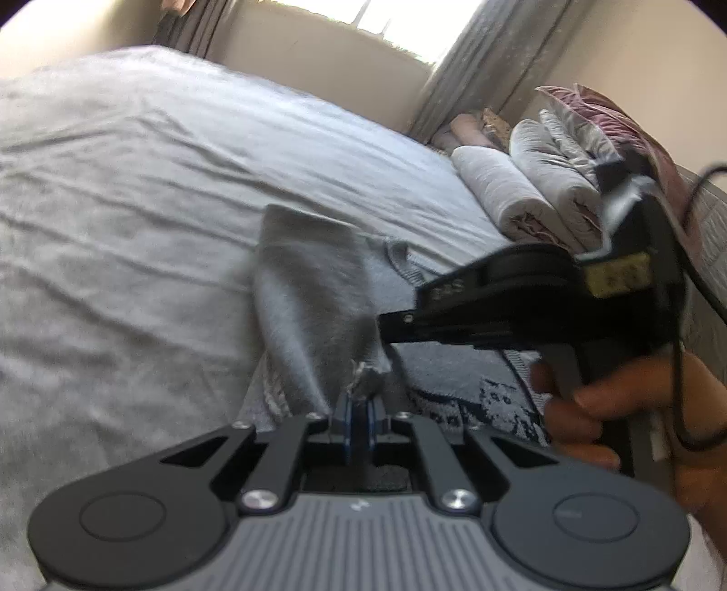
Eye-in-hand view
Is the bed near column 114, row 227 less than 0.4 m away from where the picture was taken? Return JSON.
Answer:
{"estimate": true}
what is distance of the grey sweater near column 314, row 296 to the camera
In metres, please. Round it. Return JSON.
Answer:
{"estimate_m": 0.20}
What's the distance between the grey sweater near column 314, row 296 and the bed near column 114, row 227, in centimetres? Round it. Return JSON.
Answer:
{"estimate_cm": 16}
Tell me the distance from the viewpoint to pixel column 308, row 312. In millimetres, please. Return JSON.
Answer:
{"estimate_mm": 189}
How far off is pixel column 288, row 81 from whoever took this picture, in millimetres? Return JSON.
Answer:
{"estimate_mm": 1769}
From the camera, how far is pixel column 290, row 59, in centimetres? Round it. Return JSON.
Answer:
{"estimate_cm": 168}
